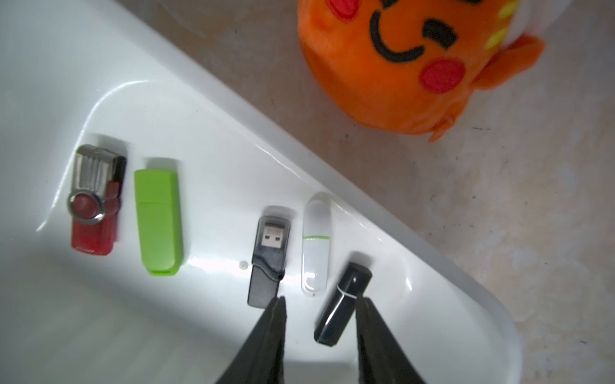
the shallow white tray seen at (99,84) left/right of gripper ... left
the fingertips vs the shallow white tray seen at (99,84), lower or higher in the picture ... lower
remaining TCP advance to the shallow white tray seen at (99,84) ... 58 mm
